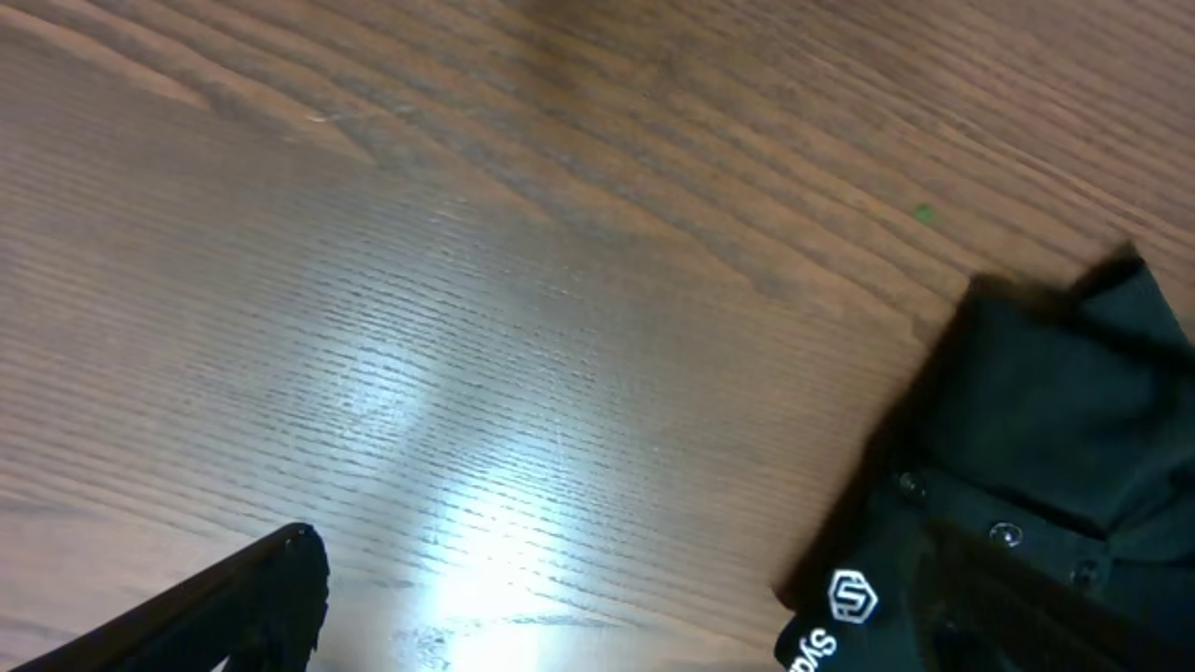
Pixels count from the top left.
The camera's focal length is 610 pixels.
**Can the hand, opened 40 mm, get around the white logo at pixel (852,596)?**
yes

